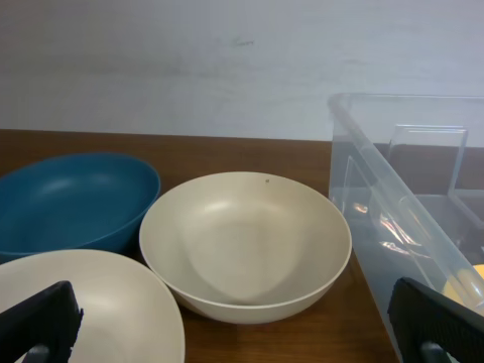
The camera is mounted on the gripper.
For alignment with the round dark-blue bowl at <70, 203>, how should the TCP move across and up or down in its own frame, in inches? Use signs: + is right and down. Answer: -8.7, 5.6
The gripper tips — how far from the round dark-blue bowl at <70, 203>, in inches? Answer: 15.8
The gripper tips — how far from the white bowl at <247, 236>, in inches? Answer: 11.2
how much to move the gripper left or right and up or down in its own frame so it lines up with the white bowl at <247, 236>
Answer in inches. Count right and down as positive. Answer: 0.4, 5.9
